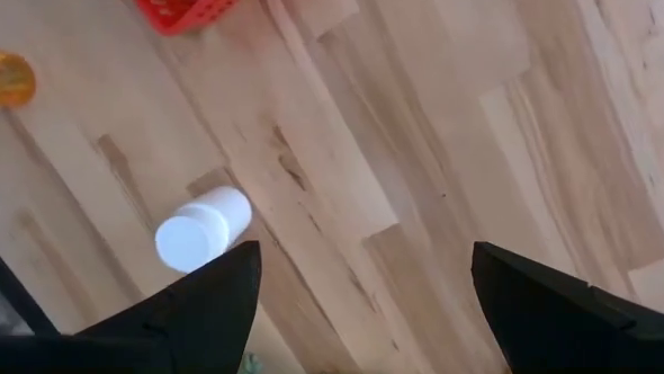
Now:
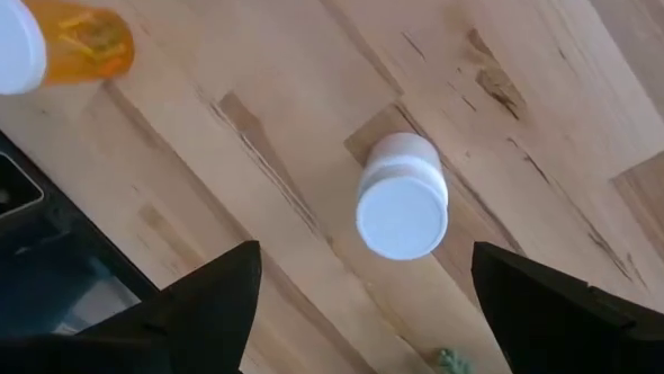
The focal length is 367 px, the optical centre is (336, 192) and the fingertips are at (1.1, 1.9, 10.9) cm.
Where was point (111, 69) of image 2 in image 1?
[10, 100]
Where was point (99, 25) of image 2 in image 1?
[7, 67]
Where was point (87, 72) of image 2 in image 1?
out of view
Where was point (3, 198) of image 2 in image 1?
out of view
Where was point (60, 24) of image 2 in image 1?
out of view
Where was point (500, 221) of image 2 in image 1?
[291, 260]
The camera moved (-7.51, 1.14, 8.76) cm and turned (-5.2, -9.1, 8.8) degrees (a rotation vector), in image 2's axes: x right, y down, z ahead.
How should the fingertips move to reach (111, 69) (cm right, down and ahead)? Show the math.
Same point in image 1: (10, 100)
Lens distortion: small
Corrected for the turn = (10, 100) rotated by (5.2, 9.1, -8.8) degrees = (86, 119)
Disparity in y = 119 − 69 = 50 px
Pixels from centre = 119 − 192 = -73 px
Depth = (focal length × move down − pixels from centre × move ahead) / disparity = (367 × 1.14 − (-73) × 8.76) / 50 = (418.38 − (-639.48)) / 50 = 1057.86 / 50 = 21.2 cm
Right of the camera = (x − centre x) × depth / focal length = (111 − 336) × 21.2 / 367 = -13.0 cm
Down from the camera = (y − centre y) × depth / focal length = (69 − 192) × 21.2 / 367 = -7.1 cm
From the fingertips = (right, down, depth) − fingertips = (-13.0, -7.1, 21.2) − (1.1, 1.9, 10.9) = (-14.1, -9.0, 10.3) cm
Between the fingers? no
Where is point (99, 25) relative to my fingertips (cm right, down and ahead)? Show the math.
Same point in image 1: (7, 67)
Lens distortion: small
Corrected for the turn = (7, 67) rotated by (5.2, 9.1, -8.8) degrees = (77, 90)
Disparity in y = 90 − 25 = 65 px
Pixels from centre = 90 − 192 = -102 px
Depth = (focal length × move down − pixels from centre × move ahead) / disparity = (367 × 1.14 − (-102) × 8.76) / 65 = (418.38 − (-893.52)) / 65 = 1311.9 / 65 = 20.2 cm
Right of the camera ≈ -13.2 cm
Down from the camera ≈ -9.3 cm
From the fingertips = (right, down, depth) − fingertips = (-13.2, -9.3, 20.2) − (1.1, 1.9, 10.9) = (-14.3, -11.2, 9.3) cm
Between the fingers? no
